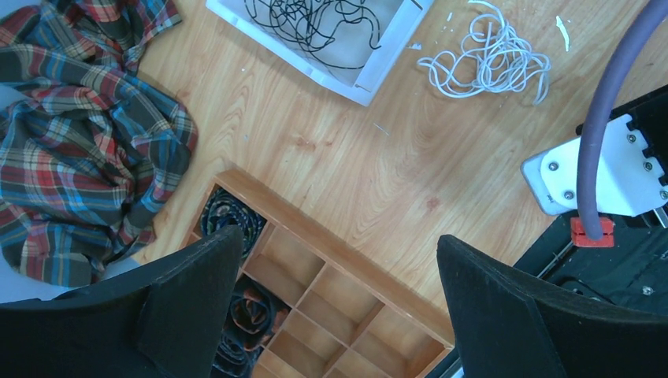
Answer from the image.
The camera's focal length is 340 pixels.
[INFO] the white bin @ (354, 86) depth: 0.338 meters
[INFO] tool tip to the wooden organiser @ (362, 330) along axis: 0.059 meters
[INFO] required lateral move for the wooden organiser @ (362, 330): right
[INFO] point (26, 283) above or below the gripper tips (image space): below
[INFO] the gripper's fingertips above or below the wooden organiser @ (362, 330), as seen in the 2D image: above
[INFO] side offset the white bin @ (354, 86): 0.011 meters to the right
